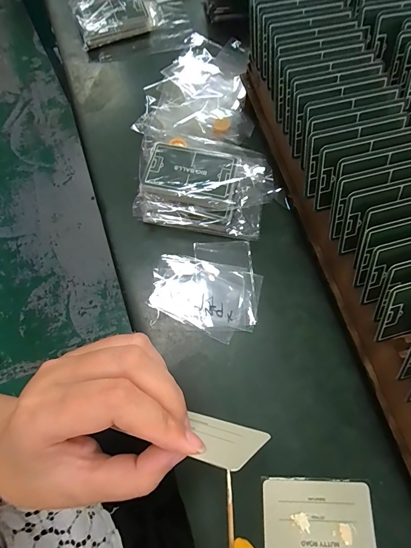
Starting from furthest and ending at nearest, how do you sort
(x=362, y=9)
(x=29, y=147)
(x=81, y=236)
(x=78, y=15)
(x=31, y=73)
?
(x=31, y=73), (x=29, y=147), (x=81, y=236), (x=78, y=15), (x=362, y=9)

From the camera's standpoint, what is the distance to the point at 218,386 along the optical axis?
276 millimetres

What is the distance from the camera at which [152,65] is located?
40.2 centimetres

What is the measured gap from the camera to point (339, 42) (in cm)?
26.8

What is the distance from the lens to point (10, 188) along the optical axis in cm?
125.6

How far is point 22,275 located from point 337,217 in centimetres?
114.8

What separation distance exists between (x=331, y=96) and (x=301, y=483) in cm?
31.4

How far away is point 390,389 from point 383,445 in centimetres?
5.0

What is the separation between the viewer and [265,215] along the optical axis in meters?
0.33

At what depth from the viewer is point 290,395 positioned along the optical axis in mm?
273

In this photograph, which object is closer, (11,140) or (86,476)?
(86,476)

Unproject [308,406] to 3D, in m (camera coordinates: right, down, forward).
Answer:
(0.090, 0.116, 0.270)

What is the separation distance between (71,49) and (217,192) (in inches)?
12.85

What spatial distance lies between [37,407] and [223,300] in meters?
0.19

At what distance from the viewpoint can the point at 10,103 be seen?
1.44m

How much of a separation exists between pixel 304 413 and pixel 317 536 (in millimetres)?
86

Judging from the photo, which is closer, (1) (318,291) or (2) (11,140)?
(1) (318,291)

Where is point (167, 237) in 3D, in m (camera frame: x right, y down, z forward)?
(-0.039, -0.038, 0.323)

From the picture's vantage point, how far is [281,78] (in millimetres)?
264

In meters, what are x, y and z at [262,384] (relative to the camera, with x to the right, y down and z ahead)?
(0.051, 0.098, 0.276)

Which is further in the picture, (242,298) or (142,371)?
(242,298)

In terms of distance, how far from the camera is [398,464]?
0.25 meters

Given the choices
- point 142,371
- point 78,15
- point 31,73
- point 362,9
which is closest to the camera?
point 142,371
